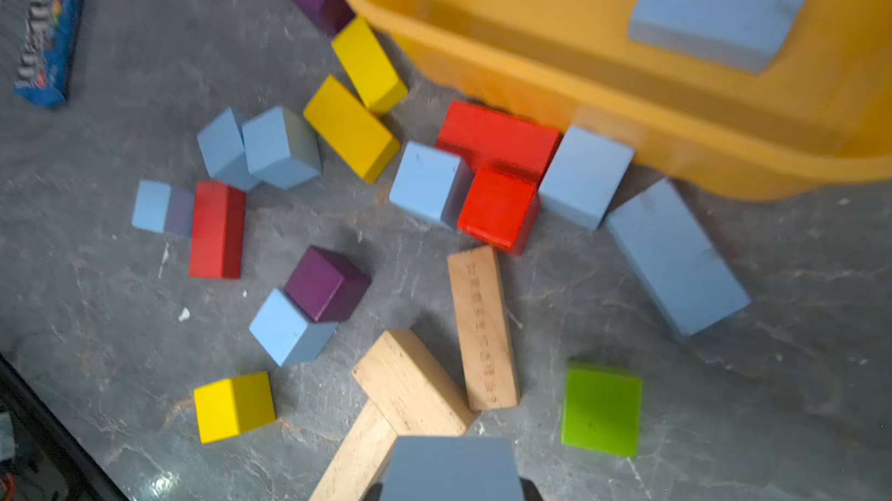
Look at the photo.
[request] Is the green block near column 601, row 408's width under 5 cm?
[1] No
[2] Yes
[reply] 2
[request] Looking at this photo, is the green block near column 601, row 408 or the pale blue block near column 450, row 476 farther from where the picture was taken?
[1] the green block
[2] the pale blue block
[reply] 1
